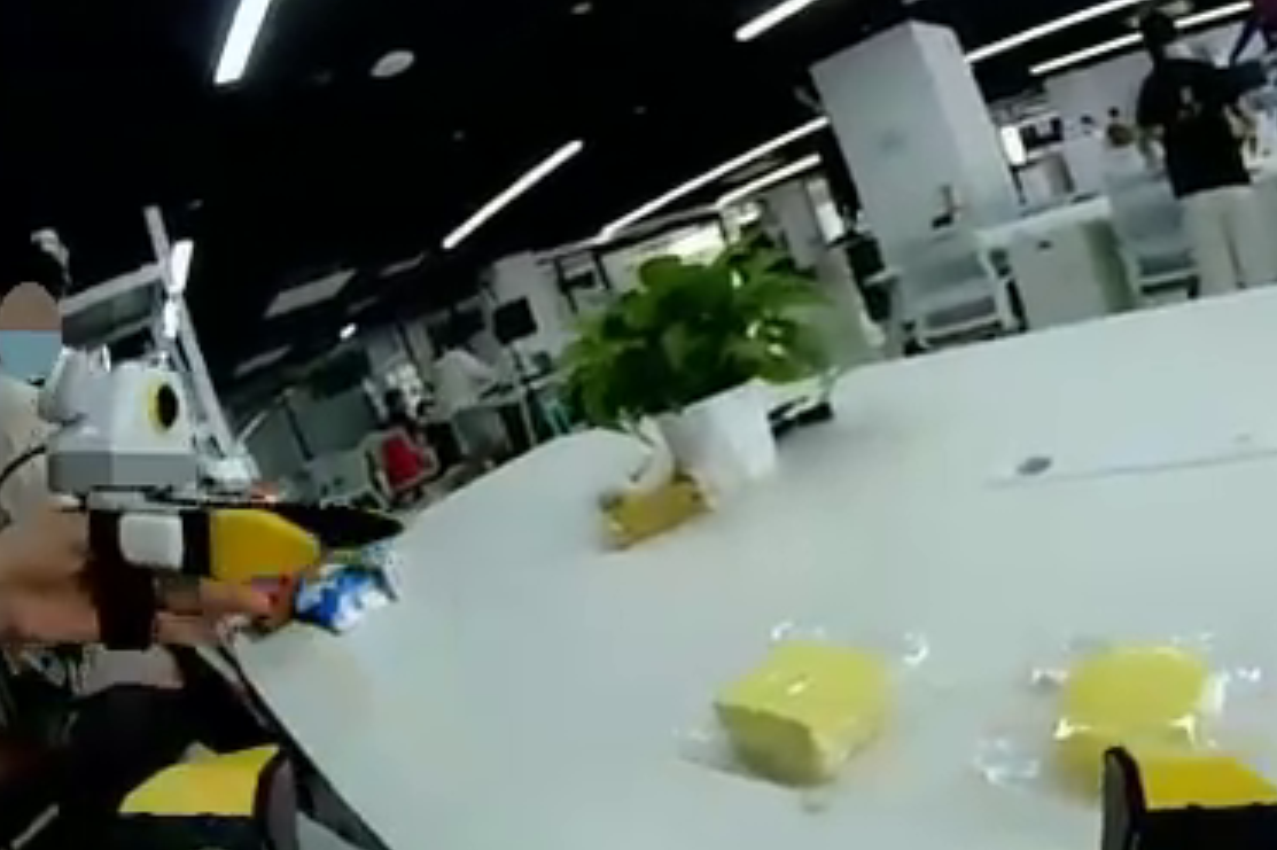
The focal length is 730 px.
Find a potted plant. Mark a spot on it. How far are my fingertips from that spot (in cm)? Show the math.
Where the fingertips would meet: pixel (758, 737), depth: about 12.8 cm
Potted plant: pixel (679, 352), depth: about 88.0 cm
Forward = object depth - fingertip depth = 88.0 - 12.8 = 75.2 cm
Right of the fingertips: about -3.4 cm
Down from the fingertips: about -16.3 cm
Total distance = sqrt(forward^2 + right^2 + down^2) = sqrt(75.2^2 + (-3.4)^2 + (-16.3)^2) = 77.0 cm
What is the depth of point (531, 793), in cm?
46.0
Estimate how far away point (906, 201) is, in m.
5.712
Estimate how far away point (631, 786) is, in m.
0.433
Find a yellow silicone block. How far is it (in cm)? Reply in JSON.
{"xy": [810, 703], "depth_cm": 38.2}
